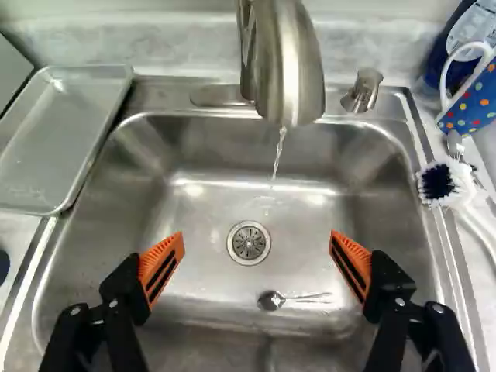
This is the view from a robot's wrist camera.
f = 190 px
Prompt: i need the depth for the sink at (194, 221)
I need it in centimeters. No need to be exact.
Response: Around 49 centimeters.

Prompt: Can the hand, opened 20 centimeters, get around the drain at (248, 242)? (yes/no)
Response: Yes

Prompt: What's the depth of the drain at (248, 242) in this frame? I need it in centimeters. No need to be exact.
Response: I'd say 48 centimeters.

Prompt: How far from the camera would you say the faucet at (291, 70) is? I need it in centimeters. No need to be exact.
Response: Somewhere near 12 centimeters.

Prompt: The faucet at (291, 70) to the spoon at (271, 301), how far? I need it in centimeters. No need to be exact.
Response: Around 45 centimeters, point to point.

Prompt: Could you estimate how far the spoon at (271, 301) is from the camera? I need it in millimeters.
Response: It's roughly 427 millimeters from the lens.

